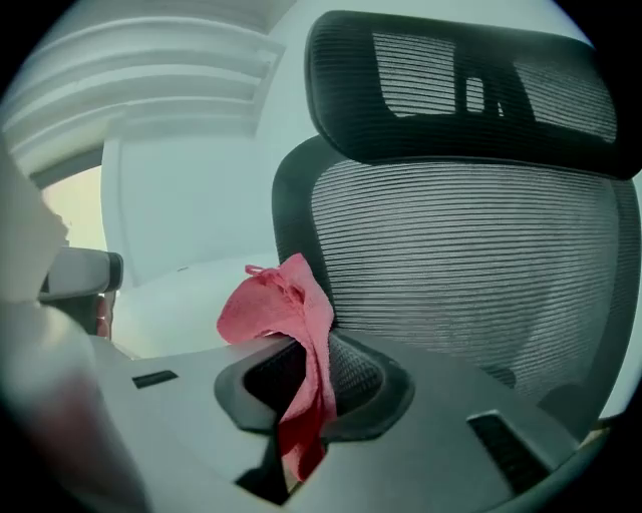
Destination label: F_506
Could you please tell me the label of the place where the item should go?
The item should go to F_506.

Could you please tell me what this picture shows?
A pink cloth hangs in front of a black and grey mesh office chair in a room with white walls.

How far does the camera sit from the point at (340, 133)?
The estimated depth of the point at (340, 133) from the camera is 8.2 cm.

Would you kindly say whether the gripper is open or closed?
It can't be clearly determined.

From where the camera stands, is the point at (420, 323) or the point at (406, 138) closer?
Between the point at (406, 138) and the point at (420, 323), the nearer to the camera turns out to be the point at (406, 138).

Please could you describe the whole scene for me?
The view is through a wide, round-edged lens in a room with pale walls and layered moulding near the ceiling. A mesh-backed office chair with a separate headrest fills the right side. A pink cloth hangs near the lower middle, and blurry pale shapes are visible at the left edge.

